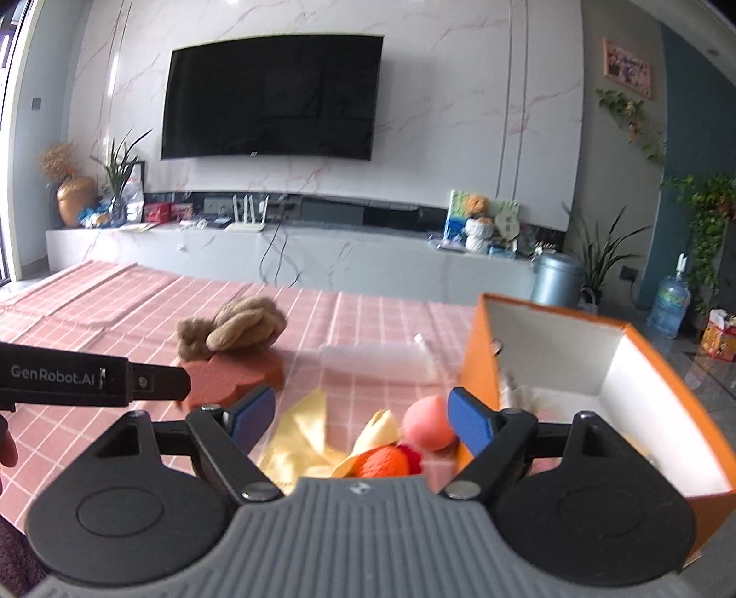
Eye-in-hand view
the point at [552, 338]/the point at [537, 150] farther from lens = The point at [537, 150].
nearer of the point at [330, 306] and the point at [141, 72] = The point at [330, 306].
the point at [396, 200] distance from viewpoint = 6 ft.
distance camera to the point at [152, 145] = 6 ft.
the point at [206, 53] depth value = 5 ft.
